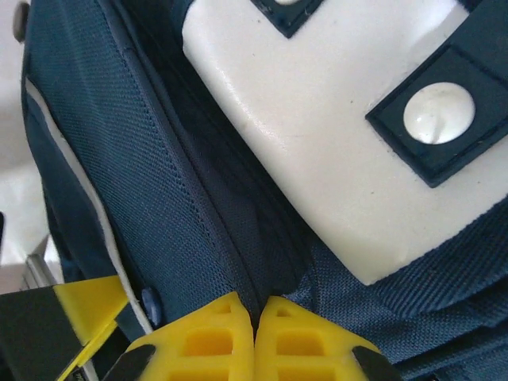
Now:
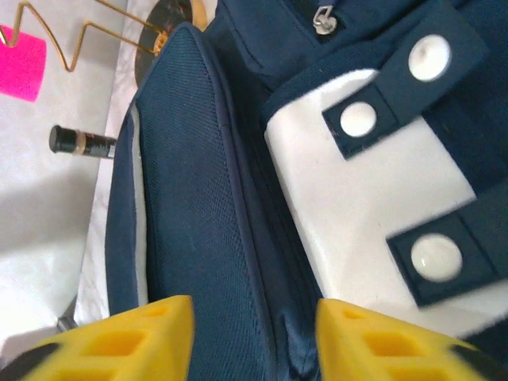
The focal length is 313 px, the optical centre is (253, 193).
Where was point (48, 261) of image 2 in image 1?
[17, 189]
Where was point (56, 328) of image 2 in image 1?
[25, 266]
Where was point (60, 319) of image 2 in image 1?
[30, 257]
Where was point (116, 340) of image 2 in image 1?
on the gripper
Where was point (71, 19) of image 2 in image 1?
out of view
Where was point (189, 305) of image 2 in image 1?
on the gripper
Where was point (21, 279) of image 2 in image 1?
out of view
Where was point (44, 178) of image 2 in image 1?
[12, 84]
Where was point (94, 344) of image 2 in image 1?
on the gripper
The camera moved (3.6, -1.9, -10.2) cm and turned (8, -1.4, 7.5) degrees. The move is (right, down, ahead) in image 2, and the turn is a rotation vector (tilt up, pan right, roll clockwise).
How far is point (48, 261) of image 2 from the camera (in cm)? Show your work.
Match in image 1: (17, 189)
Lens distortion: small
With the camera's turn undone = (17, 189) rotated by (-8, 1.4, -7.5) degrees = (30, 263)
Disparity in x = 30 − 48 = -18 px
Pixels from centre = 30 − 253 = -223 px
Depth = (focal length × move right − pixels from centre × move ahead) / disparity = (313 × 3.6 − (-223) × (-10.2)) / (-18) = (1126.8 − 2274.6) / (-18) = -1147.8 / (-18) = 63.8 cm
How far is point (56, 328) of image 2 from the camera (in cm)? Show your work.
Match in image 1: (25, 266)
Lens distortion: small
With the camera's turn undone = (25, 266) rotated by (-8, 1.4, -7.5) degrees = (40, 342)
Disparity in x = 40 − 56 = -16 px
Pixels from centre = 40 − 253 = -213 px
Depth = (focal length × move right − pixels from centre × move ahead) / disparity = (313 × 3.6 − (-213) × (-10.2)) / (-16) = (1126.8 − 2172.6) / (-16) = -1045.8 / (-16) = 65.4 cm
